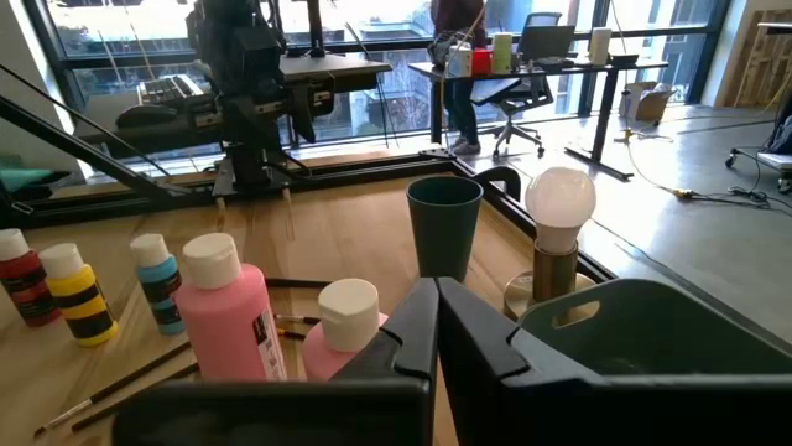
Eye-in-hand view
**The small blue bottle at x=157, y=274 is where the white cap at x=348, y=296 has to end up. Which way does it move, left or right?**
Left.

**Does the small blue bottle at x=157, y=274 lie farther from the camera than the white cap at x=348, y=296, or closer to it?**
Farther.

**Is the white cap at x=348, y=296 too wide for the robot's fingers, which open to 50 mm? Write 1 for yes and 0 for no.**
0

